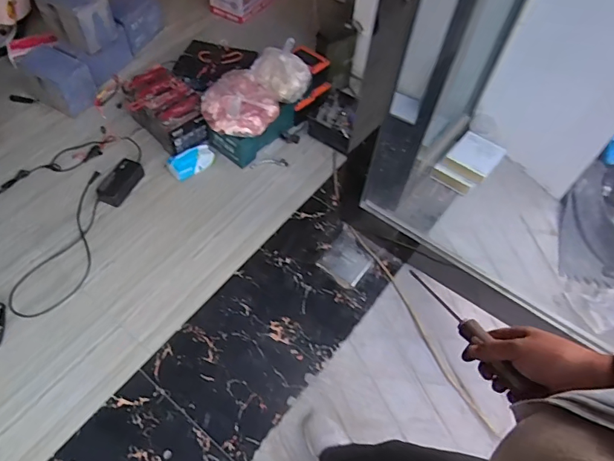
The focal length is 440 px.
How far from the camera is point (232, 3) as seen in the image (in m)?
2.133

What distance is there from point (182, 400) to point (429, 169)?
1145 millimetres

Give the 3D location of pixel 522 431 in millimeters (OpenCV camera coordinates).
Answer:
(143, 134, 309)

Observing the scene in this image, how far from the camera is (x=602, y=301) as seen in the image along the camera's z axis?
5.281ft

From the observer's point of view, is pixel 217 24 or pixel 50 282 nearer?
pixel 50 282

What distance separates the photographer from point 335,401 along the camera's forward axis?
1189mm

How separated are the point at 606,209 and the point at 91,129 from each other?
201.1cm

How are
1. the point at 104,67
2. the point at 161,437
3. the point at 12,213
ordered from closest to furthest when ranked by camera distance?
the point at 161,437
the point at 12,213
the point at 104,67

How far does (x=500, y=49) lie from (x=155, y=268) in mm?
2013

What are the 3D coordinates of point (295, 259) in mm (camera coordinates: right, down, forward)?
(-39, 93, 1411)

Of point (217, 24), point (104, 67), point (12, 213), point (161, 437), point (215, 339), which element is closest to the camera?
point (161, 437)

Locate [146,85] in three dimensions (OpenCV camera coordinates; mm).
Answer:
(-597, -541, 1605)

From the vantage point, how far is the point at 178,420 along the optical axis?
110.9 cm

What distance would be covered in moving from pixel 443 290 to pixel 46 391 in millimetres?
1167

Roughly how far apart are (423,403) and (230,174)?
96.7 cm

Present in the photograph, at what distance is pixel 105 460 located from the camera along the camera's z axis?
1039 mm

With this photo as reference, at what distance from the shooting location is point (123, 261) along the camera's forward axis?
53.31 inches

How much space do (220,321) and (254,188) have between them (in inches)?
20.57

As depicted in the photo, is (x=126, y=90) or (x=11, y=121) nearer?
(x=126, y=90)

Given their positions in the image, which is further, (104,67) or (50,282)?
(104,67)

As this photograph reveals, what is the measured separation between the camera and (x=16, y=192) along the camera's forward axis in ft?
4.930

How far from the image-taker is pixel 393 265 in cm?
142.8

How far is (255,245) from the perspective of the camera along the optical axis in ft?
4.694
